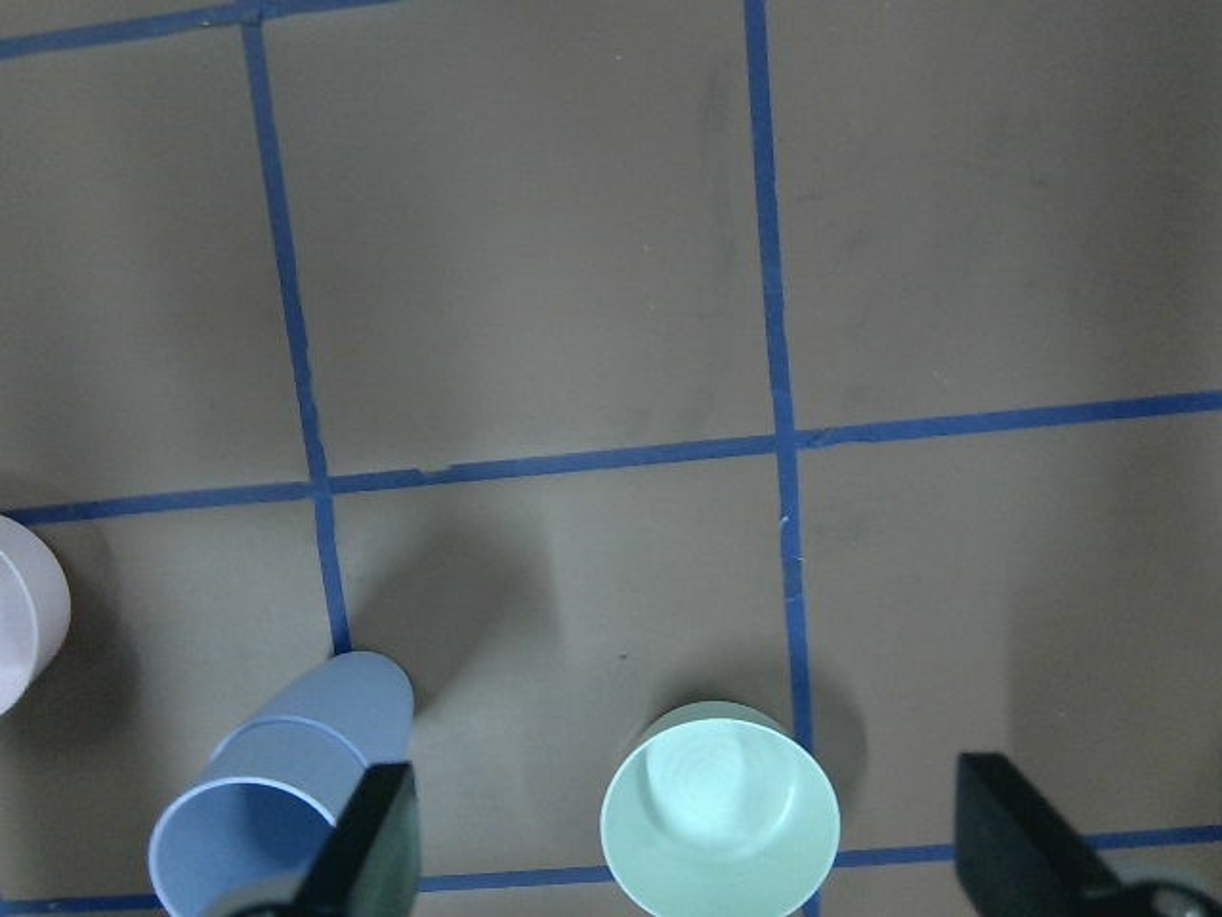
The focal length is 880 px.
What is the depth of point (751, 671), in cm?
47.2
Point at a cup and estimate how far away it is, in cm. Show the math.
Position in the image: (718, 822)
Endpoints: (602, 809), (837, 809)
Size in the image = 837 - 602 = 235 px
Actual size ≈ 11.8 cm
Depth = focal length * actual size / size in the image = 880 * 11.8 / 235 = 44.2 cm
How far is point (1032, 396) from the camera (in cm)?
43.9
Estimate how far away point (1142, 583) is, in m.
0.45
